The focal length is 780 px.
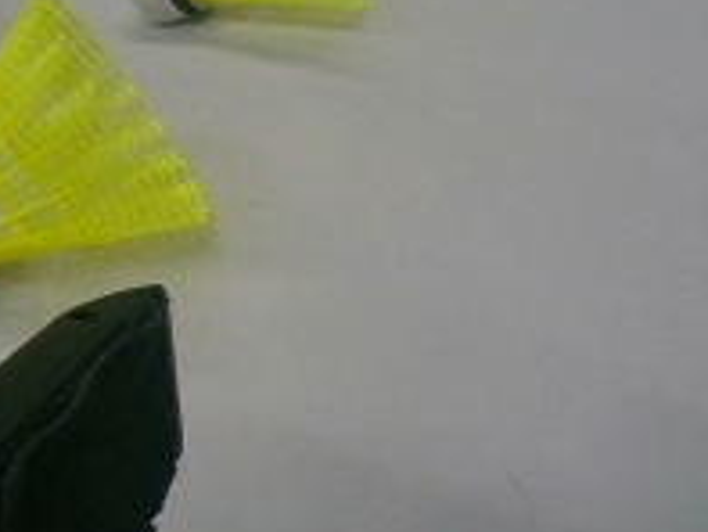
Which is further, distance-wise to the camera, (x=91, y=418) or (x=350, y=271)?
(x=350, y=271)

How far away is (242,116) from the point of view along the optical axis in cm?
24.4

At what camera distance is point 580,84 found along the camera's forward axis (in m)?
0.233

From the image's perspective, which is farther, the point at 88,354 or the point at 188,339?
the point at 188,339

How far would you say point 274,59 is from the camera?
266mm

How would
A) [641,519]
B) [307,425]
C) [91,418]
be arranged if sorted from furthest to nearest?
[307,425] > [641,519] > [91,418]

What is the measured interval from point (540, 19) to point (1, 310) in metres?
0.189

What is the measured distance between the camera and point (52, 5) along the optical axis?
0.580ft

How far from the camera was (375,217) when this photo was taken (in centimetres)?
20.2

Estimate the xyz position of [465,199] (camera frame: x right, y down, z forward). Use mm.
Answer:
(29, -17, 203)

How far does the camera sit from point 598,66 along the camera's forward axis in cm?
23.9

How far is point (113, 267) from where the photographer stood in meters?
0.203

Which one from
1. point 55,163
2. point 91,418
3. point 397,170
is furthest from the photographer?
point 397,170

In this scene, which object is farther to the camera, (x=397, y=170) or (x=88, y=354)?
(x=397, y=170)

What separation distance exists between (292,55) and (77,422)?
0.699 ft

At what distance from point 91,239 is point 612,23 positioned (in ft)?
0.585

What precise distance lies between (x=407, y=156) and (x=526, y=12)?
0.287ft

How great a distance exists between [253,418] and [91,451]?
3.58 inches

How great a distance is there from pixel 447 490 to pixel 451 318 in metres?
0.043

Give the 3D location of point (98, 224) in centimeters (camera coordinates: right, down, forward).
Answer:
(-5.9, -1.0, 18.9)

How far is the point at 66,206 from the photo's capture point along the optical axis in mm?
185

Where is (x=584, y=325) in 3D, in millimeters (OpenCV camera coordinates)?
(51, 13, 168)

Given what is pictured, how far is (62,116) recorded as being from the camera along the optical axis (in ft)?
0.579
